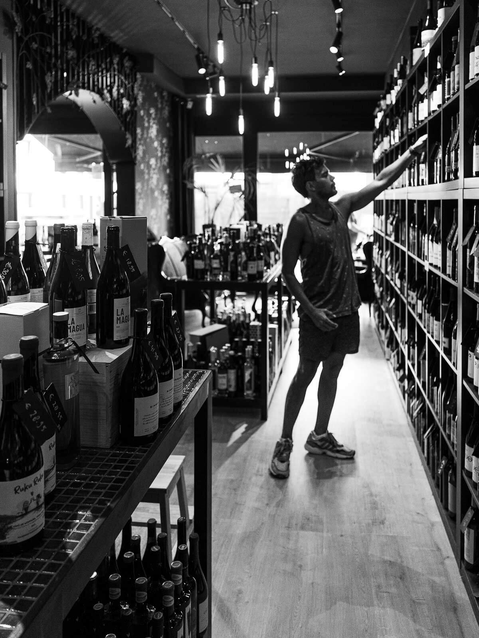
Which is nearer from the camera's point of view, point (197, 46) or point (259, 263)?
point (259, 263)

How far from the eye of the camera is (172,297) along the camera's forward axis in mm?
1648

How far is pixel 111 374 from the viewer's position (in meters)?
1.39

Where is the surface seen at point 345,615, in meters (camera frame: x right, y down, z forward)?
(0.38, 1.07, 2.38)

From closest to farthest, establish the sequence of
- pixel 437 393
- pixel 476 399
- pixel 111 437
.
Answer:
pixel 111 437 < pixel 476 399 < pixel 437 393

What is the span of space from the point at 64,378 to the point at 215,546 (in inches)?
73.4

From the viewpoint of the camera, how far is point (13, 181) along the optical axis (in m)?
4.97

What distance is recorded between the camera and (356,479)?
11.9 ft

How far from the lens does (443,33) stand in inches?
128

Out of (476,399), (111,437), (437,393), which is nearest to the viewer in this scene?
(111,437)

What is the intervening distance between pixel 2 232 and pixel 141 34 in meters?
3.30

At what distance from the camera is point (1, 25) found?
15.2 feet

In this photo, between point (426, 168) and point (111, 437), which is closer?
point (111, 437)

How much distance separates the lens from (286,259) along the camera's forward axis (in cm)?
354

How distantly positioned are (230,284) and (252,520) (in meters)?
2.03

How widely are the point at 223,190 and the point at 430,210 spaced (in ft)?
24.5

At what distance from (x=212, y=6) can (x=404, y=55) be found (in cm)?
188

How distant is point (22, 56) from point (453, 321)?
3.86m

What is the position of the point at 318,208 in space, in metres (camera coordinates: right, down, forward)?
(0.43, -0.61, 3.62)

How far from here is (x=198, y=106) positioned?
10.3 m

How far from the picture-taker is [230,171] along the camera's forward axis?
10867 mm

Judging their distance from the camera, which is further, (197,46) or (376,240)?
(376,240)

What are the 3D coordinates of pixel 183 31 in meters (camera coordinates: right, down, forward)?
(-0.58, -2.93, 6.70)
